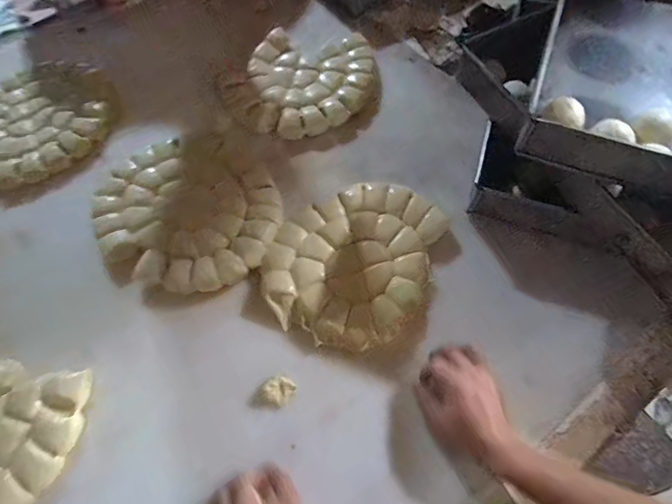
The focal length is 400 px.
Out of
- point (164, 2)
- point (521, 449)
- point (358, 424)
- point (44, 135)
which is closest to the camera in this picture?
point (521, 449)

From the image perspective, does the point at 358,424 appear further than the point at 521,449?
Yes

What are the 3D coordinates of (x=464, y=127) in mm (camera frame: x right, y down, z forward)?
(208, -202, 648)

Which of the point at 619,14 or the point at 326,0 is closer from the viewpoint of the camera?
the point at 619,14

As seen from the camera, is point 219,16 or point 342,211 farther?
point 219,16

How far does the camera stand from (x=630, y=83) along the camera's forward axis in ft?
1.675

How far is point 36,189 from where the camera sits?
641 millimetres

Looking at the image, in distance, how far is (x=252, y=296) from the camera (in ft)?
1.730

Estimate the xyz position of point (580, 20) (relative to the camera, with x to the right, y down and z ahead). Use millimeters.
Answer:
(342, -323, 559)

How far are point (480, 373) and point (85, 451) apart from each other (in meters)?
0.468

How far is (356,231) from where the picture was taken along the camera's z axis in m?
0.565

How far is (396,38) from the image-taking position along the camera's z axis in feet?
2.560

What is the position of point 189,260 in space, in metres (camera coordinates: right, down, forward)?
(-0.203, 0.012, 0.554)

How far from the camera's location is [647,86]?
50.6 cm

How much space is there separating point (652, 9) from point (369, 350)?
0.612 metres

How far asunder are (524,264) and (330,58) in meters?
0.487

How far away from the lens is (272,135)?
664mm

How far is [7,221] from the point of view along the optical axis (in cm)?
62.0

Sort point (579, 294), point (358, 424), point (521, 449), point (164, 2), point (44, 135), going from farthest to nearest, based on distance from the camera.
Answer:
1. point (164, 2)
2. point (44, 135)
3. point (579, 294)
4. point (358, 424)
5. point (521, 449)

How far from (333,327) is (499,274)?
0.805 feet

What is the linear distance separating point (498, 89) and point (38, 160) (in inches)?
28.19

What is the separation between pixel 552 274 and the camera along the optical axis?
54.5 centimetres

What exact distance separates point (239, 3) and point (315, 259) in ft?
2.224
